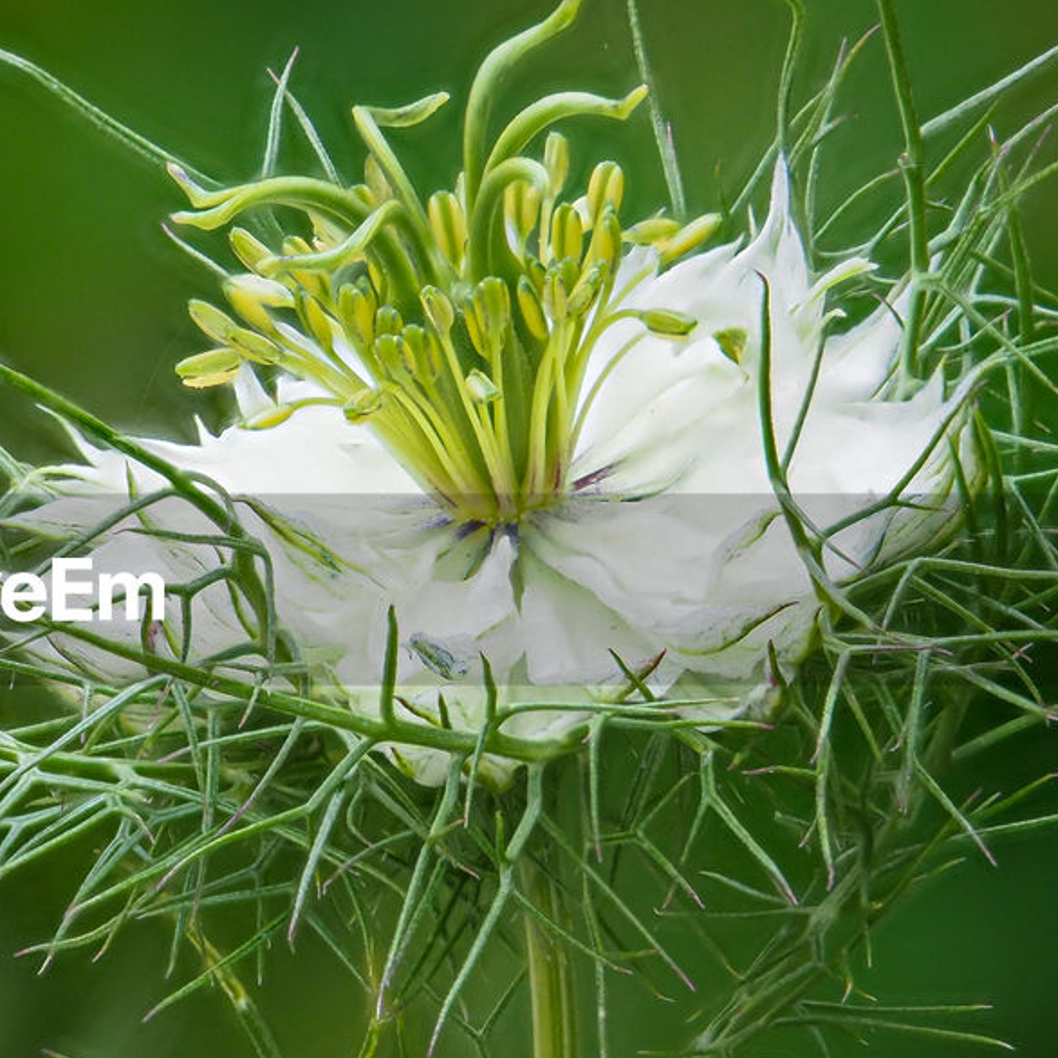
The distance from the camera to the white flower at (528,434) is 6 inches.
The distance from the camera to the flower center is 6 inches.
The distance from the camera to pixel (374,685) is 5 inches.
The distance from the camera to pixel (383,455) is 6 inches.
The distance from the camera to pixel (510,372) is 6 inches.
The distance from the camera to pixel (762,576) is 5 inches.
